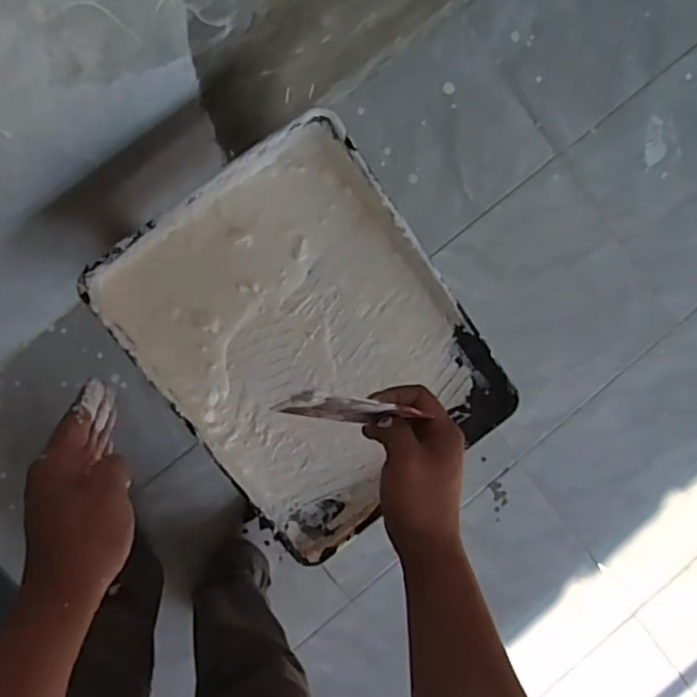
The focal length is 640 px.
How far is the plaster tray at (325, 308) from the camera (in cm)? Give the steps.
Edge pixels: (148, 223), (378, 518)
Actual size: about 36.7 cm
Size in the image = sqrt((378 - 148)^2 + (518 - 223)^2) = 374 px
Depth = focal length * actual size / size in the image = 640 * 36.7 / 374 = 62.8 cm
